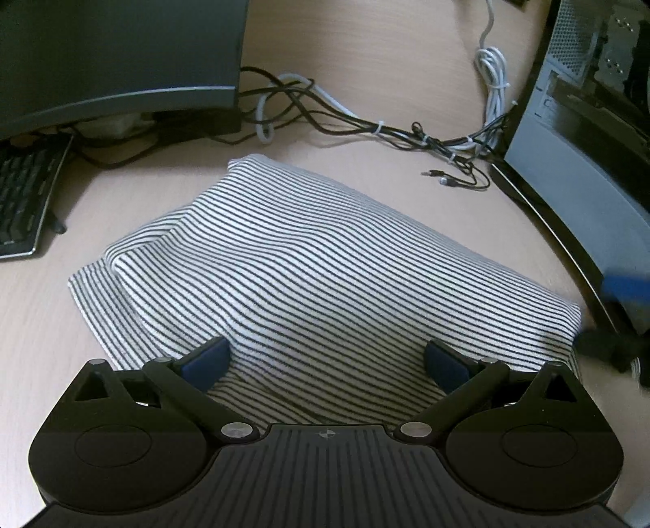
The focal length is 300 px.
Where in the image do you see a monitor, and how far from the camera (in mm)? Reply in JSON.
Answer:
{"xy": [114, 53], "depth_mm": 131}

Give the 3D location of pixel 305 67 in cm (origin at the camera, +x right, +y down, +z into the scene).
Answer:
(-3.0, -25.6, 33.5)

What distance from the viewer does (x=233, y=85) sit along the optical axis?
0.569 feet

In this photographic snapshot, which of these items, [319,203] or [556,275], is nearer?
[319,203]

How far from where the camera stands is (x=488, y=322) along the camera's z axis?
0.496ft

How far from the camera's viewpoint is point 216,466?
47 mm

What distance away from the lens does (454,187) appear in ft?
1.167

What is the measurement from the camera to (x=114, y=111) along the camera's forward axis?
0.519 feet

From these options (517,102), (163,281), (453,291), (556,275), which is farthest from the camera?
(517,102)

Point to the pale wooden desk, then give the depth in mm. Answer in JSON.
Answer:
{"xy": [366, 61], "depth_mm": 340}

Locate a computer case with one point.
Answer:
[589,142]

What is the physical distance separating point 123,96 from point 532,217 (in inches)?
18.64

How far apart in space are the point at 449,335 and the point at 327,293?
0.069 meters

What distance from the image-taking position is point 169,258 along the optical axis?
5.81 inches

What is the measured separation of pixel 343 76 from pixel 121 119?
29.7 centimetres

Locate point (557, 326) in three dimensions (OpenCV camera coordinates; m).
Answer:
(0.145, 0.039, 0.150)

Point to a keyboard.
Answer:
(24,195)

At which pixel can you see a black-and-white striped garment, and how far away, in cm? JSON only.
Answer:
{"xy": [284, 268], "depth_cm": 15.7}

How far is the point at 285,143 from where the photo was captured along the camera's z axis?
343 mm

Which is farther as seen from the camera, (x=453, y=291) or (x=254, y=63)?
(x=254, y=63)

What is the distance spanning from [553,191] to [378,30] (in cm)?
30.6

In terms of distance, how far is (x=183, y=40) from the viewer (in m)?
0.143
